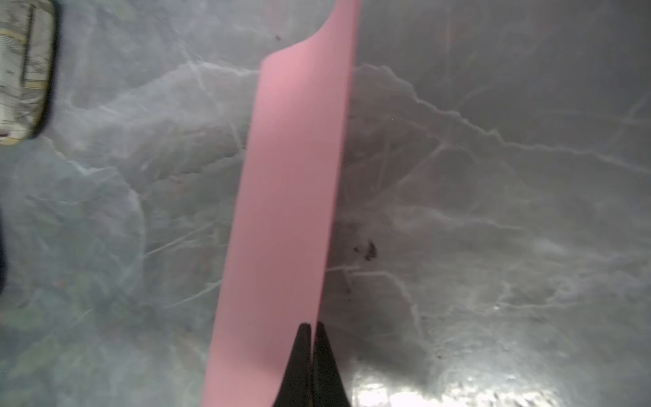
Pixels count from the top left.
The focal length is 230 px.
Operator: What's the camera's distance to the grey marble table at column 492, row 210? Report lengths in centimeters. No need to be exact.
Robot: Roughly 10 centimeters
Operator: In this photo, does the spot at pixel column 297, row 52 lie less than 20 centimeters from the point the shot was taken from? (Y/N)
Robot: Y
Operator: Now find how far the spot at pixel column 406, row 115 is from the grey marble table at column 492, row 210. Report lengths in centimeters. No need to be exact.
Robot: Roughly 6 centimeters
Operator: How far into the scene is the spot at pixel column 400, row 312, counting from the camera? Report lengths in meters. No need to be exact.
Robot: Roughly 0.11 meters
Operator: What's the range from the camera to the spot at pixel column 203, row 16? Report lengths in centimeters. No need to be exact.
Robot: Roughly 17 centimeters
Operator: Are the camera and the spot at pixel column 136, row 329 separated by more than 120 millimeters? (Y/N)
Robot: Y
